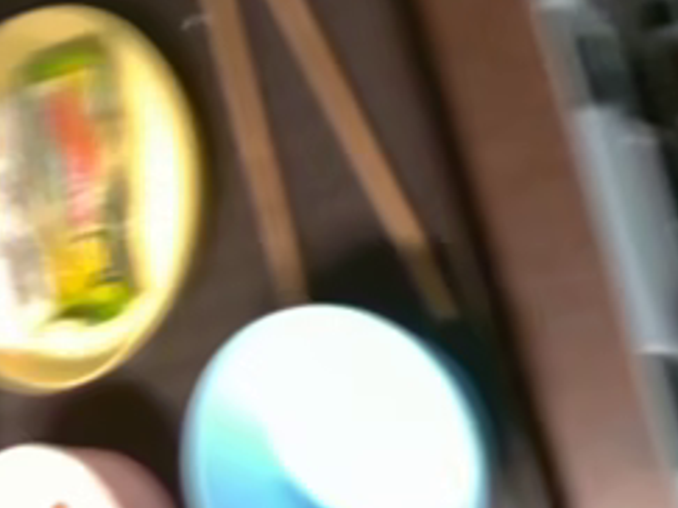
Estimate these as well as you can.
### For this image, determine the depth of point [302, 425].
Around 38.2 centimeters.

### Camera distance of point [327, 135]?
38.3 centimeters or so.

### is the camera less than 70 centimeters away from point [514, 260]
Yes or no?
Yes

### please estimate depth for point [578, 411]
33.7 centimeters.

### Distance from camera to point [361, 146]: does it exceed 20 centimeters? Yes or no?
Yes

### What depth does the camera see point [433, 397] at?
It's 35.3 centimeters away.

